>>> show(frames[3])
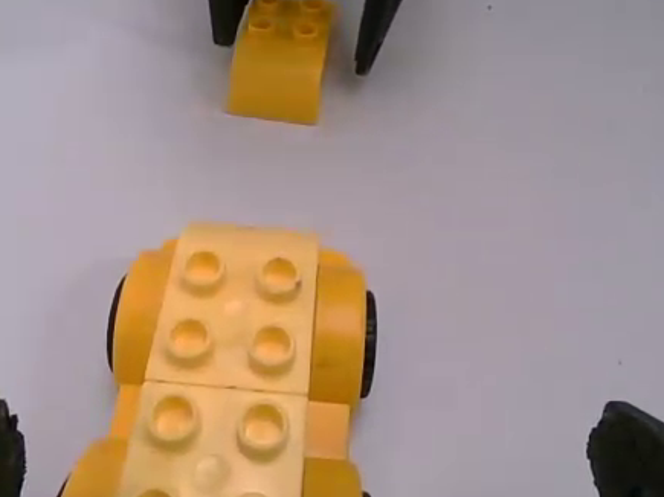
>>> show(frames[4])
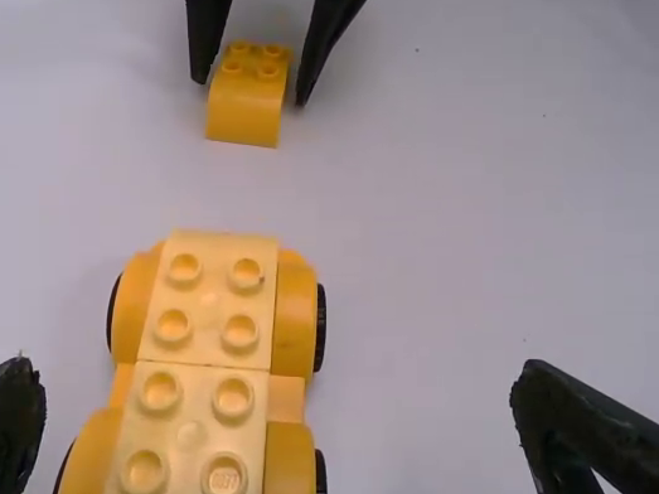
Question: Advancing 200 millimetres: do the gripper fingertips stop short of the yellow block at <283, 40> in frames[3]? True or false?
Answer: False.

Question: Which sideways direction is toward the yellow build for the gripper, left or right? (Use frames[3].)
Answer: Left.

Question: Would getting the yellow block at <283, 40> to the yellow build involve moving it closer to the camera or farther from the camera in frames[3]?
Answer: Closer.

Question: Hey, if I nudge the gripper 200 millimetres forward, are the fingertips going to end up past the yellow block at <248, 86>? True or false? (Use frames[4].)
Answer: True.

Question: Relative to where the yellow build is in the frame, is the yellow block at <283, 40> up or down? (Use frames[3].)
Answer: Up.

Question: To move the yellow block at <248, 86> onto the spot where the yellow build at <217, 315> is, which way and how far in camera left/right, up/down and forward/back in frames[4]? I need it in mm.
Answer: Left: 4 millimetres, down: 79 millimetres, back: 85 millimetres.

